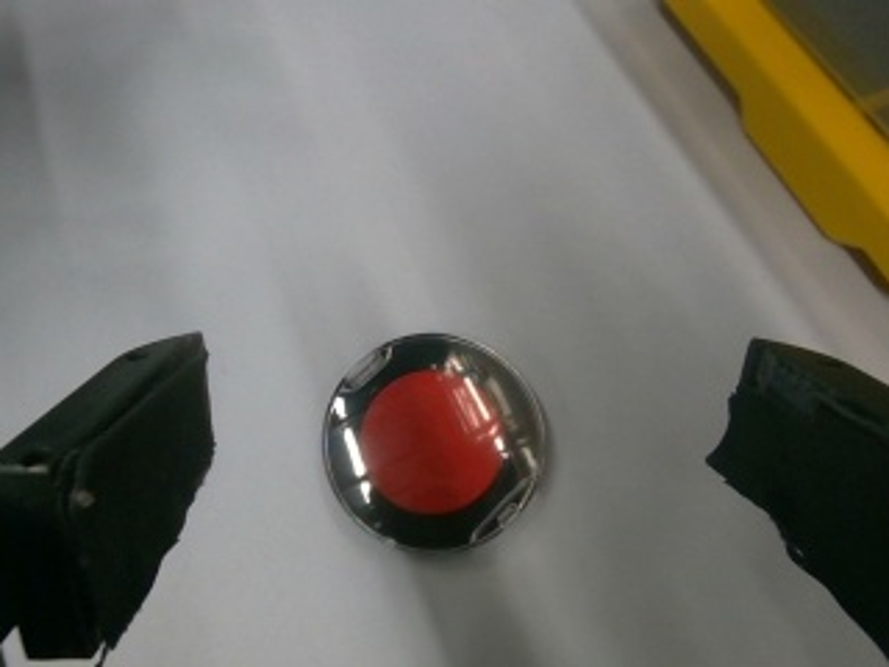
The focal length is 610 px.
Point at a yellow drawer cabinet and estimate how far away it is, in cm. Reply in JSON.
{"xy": [876, 154], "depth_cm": 17.4}
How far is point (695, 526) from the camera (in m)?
0.162
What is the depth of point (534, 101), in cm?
21.9
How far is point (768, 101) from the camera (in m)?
0.194
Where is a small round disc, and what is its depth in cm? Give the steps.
Position in the image: (431, 443)
Edges: (323, 441), (545, 441)
Apparent size = 545 - 323 = 222 px
Physical size: about 6.2 cm
Distance from the camera = focal length * physical size / apparent size = 610 * 6.2 / 222 = 17.0 cm
